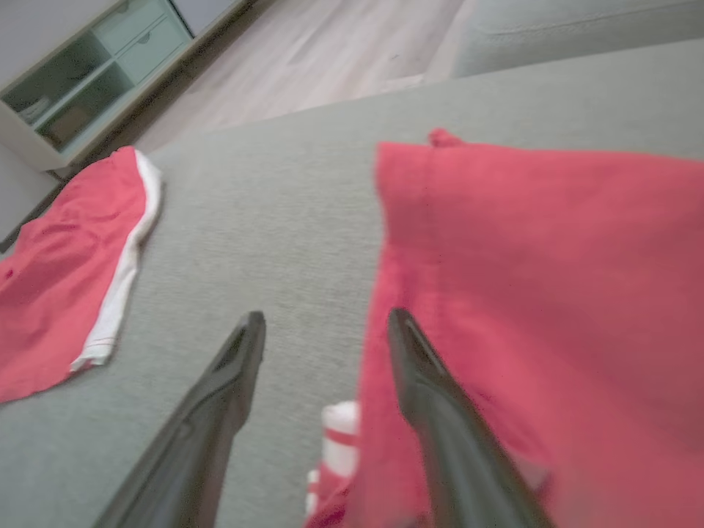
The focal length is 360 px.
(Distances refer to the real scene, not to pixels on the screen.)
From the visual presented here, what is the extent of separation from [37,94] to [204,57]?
3.456ft

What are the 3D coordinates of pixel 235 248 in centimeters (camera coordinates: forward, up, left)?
(23.2, 1.0, 7.6)

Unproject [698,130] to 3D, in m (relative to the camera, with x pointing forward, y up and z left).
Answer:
(0.163, 0.057, -0.147)

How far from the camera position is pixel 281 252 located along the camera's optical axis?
8.24 inches

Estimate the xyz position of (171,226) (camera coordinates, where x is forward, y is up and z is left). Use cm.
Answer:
(29.0, 3.1, 14.9)

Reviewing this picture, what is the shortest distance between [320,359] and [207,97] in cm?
200.7

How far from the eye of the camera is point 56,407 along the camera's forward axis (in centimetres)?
20.8

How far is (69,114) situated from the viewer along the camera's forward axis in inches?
68.16

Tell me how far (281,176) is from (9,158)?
6.854 ft

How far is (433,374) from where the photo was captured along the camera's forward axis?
0.263 ft

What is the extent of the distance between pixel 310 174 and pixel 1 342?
0.919 ft

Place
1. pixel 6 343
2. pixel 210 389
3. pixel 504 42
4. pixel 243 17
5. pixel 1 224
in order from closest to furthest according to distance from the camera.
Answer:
1. pixel 210 389
2. pixel 6 343
3. pixel 504 42
4. pixel 1 224
5. pixel 243 17

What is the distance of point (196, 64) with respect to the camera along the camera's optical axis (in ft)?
7.70

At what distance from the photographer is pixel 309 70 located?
1.47 meters

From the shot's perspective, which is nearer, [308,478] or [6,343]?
[308,478]

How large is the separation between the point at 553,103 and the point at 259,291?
19.3 cm

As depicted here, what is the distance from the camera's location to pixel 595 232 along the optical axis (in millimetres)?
91

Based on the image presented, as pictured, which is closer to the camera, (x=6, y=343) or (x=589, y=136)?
(x=589, y=136)

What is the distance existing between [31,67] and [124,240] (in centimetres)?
186.5

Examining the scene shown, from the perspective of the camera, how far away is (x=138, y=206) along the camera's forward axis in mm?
331

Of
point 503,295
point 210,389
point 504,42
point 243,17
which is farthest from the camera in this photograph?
point 243,17

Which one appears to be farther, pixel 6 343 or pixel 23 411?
pixel 6 343

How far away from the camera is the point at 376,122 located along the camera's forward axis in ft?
0.92
